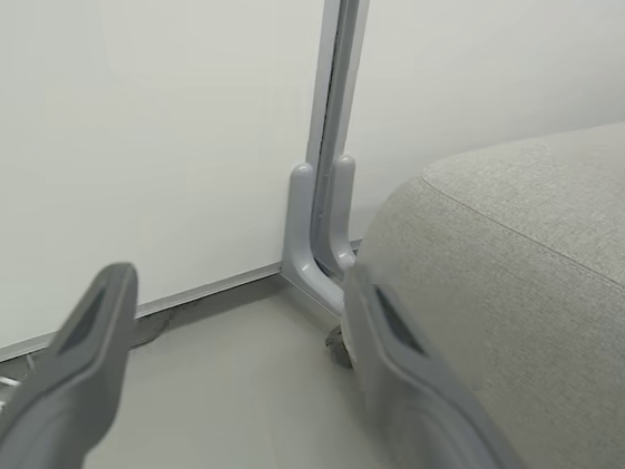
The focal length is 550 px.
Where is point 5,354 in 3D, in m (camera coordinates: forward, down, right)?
(0.609, 0.144, -0.366)

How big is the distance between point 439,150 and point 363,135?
185mm

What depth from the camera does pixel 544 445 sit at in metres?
0.421

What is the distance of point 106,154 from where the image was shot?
0.580 metres

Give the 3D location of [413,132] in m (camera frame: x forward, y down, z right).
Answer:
(0.886, -0.163, 0.161)

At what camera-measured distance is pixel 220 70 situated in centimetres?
62.5

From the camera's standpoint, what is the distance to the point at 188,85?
0.607 metres

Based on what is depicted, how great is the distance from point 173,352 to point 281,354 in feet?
0.502

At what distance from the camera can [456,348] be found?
0.480m

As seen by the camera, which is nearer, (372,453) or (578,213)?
(578,213)

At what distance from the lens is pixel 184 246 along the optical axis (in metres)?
0.704

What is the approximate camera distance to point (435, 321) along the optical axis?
0.495 meters

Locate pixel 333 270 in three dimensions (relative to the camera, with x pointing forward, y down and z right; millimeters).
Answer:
(854, 56, 33)

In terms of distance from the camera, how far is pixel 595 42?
1068mm

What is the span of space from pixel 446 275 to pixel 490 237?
0.162 ft

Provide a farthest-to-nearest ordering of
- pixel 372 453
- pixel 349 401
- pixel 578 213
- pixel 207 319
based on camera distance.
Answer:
pixel 207 319, pixel 349 401, pixel 372 453, pixel 578 213

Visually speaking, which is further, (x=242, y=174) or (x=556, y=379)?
(x=242, y=174)

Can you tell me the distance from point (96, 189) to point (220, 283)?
0.247 metres

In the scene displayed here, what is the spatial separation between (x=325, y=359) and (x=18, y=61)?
21.08 inches

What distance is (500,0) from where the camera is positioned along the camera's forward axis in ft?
2.821

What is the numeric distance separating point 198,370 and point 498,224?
1.457 ft

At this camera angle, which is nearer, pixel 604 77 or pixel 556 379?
pixel 556 379

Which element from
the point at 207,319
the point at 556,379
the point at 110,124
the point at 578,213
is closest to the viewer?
the point at 556,379
